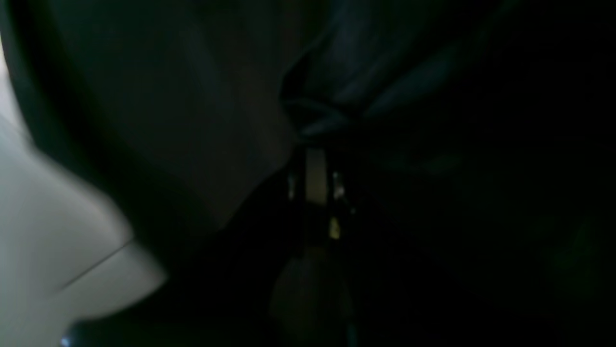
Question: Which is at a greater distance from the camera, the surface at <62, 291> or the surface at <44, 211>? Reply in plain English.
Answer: My answer is the surface at <44, 211>.

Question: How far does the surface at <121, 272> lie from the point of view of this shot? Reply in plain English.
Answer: About 298 millimetres from the camera.

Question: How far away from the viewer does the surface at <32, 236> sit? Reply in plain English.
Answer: I'd say 304 millimetres.

